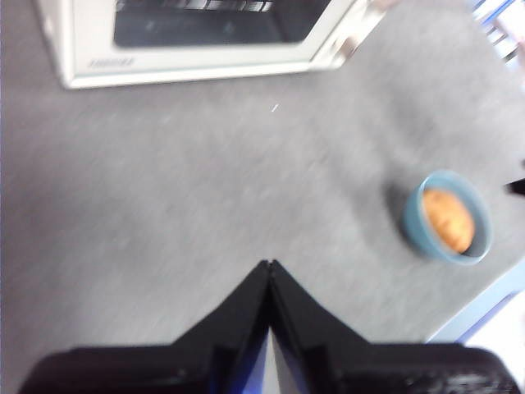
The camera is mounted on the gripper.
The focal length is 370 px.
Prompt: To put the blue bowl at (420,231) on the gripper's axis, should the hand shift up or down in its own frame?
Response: down

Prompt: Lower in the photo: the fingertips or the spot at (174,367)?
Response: the spot at (174,367)

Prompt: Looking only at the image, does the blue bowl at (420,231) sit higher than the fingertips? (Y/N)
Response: Y

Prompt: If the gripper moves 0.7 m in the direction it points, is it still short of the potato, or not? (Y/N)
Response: N

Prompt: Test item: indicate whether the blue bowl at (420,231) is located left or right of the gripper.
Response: right

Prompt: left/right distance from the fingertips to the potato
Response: right 0.229 m

